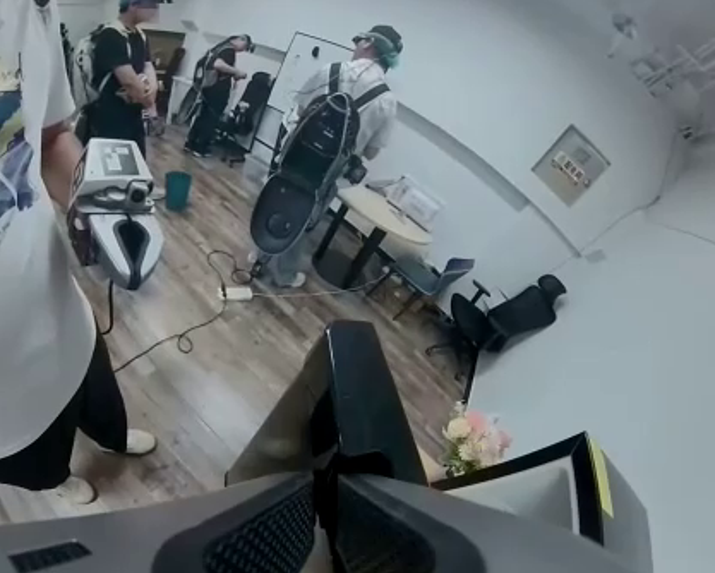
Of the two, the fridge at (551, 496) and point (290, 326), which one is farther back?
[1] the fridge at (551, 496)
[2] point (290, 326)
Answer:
[2]
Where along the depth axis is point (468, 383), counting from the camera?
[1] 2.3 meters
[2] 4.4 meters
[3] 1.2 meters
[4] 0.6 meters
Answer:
[1]
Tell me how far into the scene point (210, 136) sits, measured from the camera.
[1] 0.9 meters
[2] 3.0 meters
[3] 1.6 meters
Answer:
[2]
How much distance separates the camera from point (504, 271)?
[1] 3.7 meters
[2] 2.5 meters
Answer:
[2]
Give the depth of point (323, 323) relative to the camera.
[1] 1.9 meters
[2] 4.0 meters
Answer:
[1]
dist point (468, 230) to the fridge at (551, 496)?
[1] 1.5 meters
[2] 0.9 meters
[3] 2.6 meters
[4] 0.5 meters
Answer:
[3]
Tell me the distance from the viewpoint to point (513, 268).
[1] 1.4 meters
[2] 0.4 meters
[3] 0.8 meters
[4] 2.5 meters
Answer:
[4]
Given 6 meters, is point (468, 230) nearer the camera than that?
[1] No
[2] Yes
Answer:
[2]
